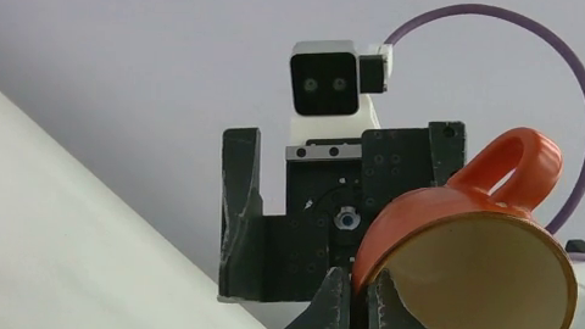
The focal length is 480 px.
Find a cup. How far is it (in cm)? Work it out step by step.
Location: (478, 272)
Opposite edges: (359, 249), (566, 254)
Size in the image = √((566 - 359)² + (254 - 249)²) = 207 px
Real size ≈ 5.8 cm
Depth = focal length · real size / size in the image = 480 · 5.8 / 207 = 13.4 cm
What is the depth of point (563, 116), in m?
0.71
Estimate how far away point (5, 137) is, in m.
0.55
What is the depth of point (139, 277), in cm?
58.4
